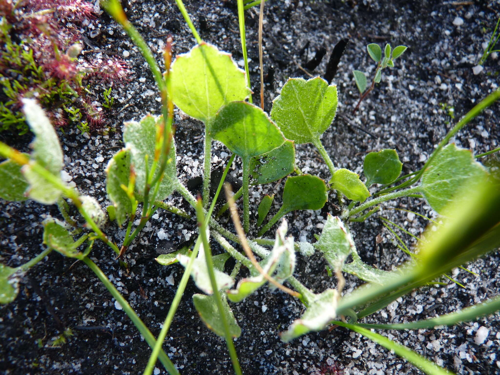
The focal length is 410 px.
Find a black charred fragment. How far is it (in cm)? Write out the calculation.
Pixel: (335, 59)
Edge pixels: (326, 80), (344, 38)
Size in the image = √((344 − 326)² + (80 − 38)²) = 46 px
Actual size ≈ 1.4 cm
Distance = focal length × actual size / size in the image = 410 × 1.4 / 46 = 12.5 cm
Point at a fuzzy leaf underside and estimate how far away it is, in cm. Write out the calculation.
Pixel: (146, 146)
Edge pixels: (136, 121), (165, 198)
Size in the image = √((165 − 136)² + (198 − 121)²) = 82 px
Actual size ≈ 1.8 cm
Distance = focal length × actual size / size in the image = 410 × 1.8 / 82 = 9.0 cm
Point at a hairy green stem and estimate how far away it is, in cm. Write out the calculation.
Pixel: (207, 166)
Edge pixels: (205, 207), (207, 123)
Size in the image = √((207 − 205)² + (207 − 123)²) = 84 px
Actual size ≈ 2.2 cm
Distance = focal length × actual size / size in the image = 410 × 2.2 / 84 = 10.7 cm
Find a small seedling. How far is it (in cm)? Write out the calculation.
Pixel: (380, 67)
Edge pixels: (352, 113), (398, 45)
Size in the image = √((398 − 352)² + (113 − 45)²) = 82 px
Actual size ≈ 2.4 cm
Distance = focal length × actual size / size in the image = 410 × 2.4 / 82 = 12.0 cm
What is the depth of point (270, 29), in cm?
13.4
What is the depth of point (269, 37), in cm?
13.3
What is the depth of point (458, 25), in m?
0.144
